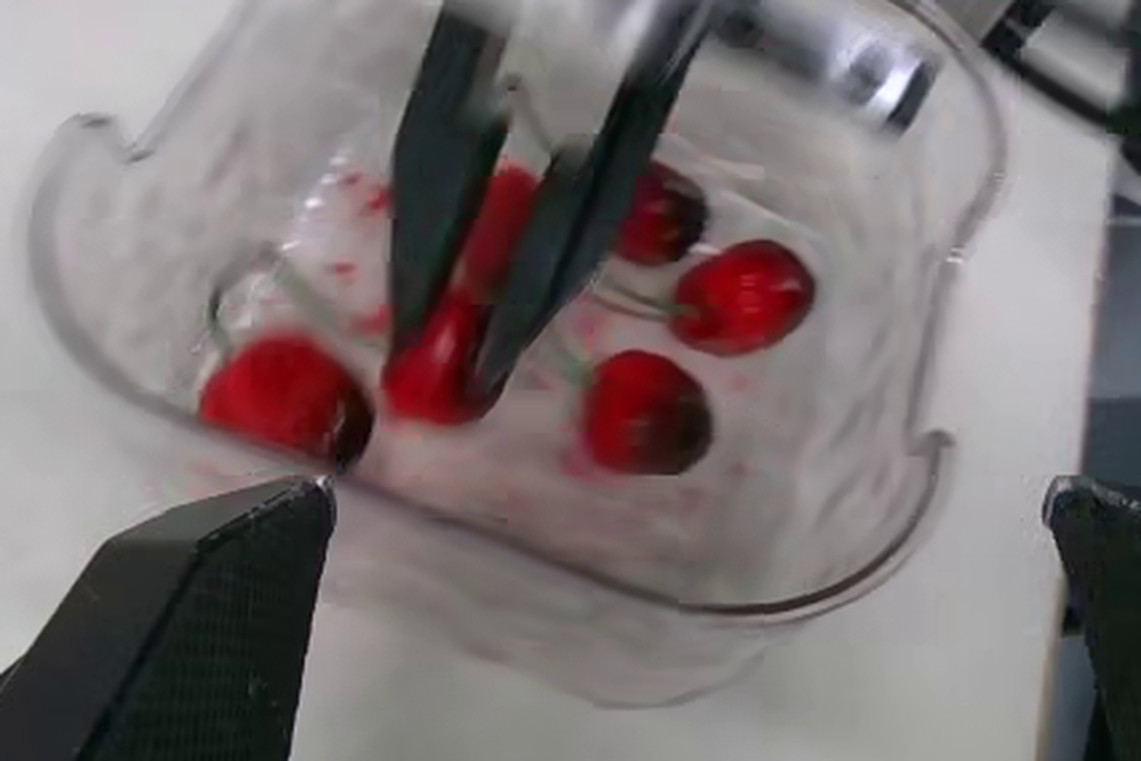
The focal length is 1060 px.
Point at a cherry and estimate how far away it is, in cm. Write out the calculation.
Location: (738, 300)
Opposite edges: (677, 333), (806, 269)
Span in pixels = √((806 − 677)² + (333 − 269)²) = 144 px
Actual span ≈ 3.4 cm
Depth = focal length × actual span ÷ span in pixels = 1060 × 3.4 ÷ 144 = 25.0 cm
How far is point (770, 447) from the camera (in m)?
0.25
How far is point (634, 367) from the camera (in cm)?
23.2
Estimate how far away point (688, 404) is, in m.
0.23
